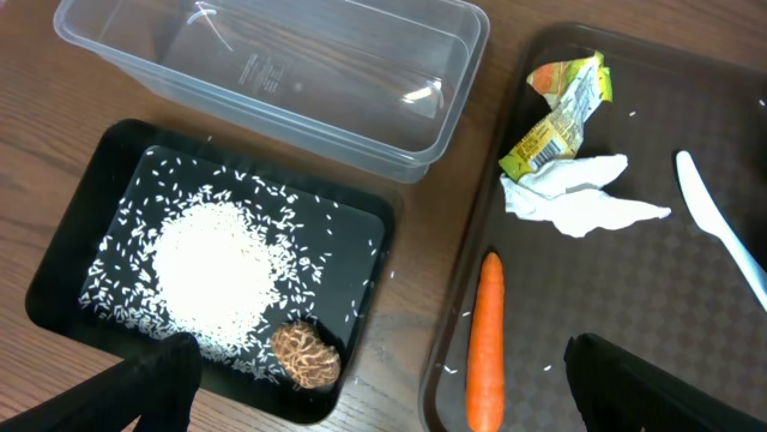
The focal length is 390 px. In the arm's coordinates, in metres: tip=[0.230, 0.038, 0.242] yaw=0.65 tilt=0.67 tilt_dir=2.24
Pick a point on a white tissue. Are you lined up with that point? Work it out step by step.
White tissue: at (555, 196)
Going straight down, the gripper lands at: (388, 315)
Offset right in the image ≈ 0.139 m
Offset up in the image ≈ 0.100 m
Image right, in the arm's axes = (cos(yaw), sin(yaw)) = (cos(0.65), sin(0.65)) = (0.796, 0.605)
Image up, in the arm's axes = (-sin(yaw), cos(yaw)) = (-0.605, 0.796)
Move = offset right × image right + offset up × image up = 0.139 × (0.796, 0.605) + 0.100 × (-0.605, 0.796) = (0.050, 0.164) m
New position = tip + move = (0.230, 0.038) + (0.050, 0.164) = (0.280, 0.202) m
Distance to move = √(0.050² + 0.164²) = 0.171 m
Lined up (within 0.02 m)? 0.171 ≥ 0.02, so no
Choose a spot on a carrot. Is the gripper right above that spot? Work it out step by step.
Carrot: at (485, 391)
Going straight down, the gripper lands at: (388, 315)
Offset right in the image ≈ 0.075 m
Offset up in the image ≈ -0.056 m
Image right, in the arm's axes = (cos(yaw), sin(yaw)) = (cos(0.65), sin(0.65)) = (0.796, 0.605)
Image up, in the arm's axes = (-sin(yaw), cos(yaw)) = (-0.605, 0.796)
Move = offset right × image right + offset up × image up = 0.075 × (0.796, 0.605) + (-0.056) × (-0.605, 0.796) = (0.094, 0.001) m
New position = tip + move = (0.230, 0.038) + (0.094, 0.001) = (0.324, 0.039) m
Distance to move = √(0.094² + 0.001²) = 0.094 m
Lined up (within 0.02 m)? 0.094 ≥ 0.02, so no
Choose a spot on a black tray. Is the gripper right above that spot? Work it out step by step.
Black tray: at (640, 283)
Going straight down, the gripper lands at: (388, 315)
Offset right in the image ≈ 0.219 m
Offset up in the image ≈ 0.028 m
Image right, in the arm's axes = (cos(yaw), sin(yaw)) = (cos(0.65), sin(0.65)) = (0.796, 0.605)
Image up, in the arm's axes = (-sin(yaw), cos(yaw)) = (-0.605, 0.796)
Move = offset right × image right + offset up × image up = 0.219 × (0.796, 0.605) + 0.028 × (-0.605, 0.796) = (0.157, 0.155) m
New position = tip + move = (0.230, 0.038) + (0.157, 0.155) = (0.387, 0.193) m
Distance to move = √(0.157² + 0.155²) = 0.221 m
Lined up (within 0.02 m)? 0.221 ≥ 0.02, so no
